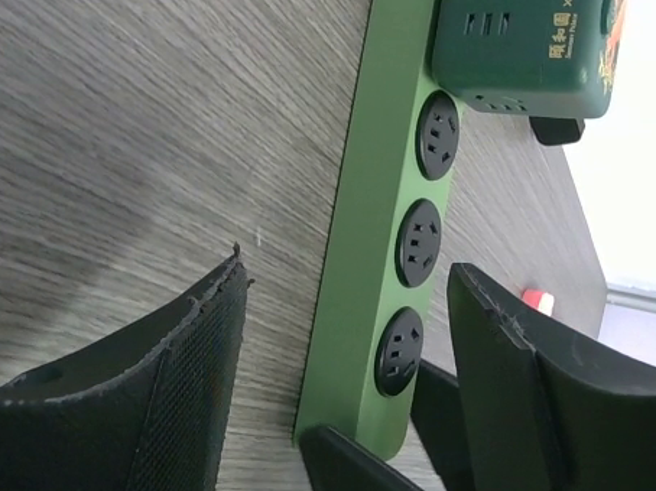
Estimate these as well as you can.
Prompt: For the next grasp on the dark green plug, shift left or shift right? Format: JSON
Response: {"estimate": "right"}

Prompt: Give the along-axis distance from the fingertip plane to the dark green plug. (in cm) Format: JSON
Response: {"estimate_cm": 9.9}

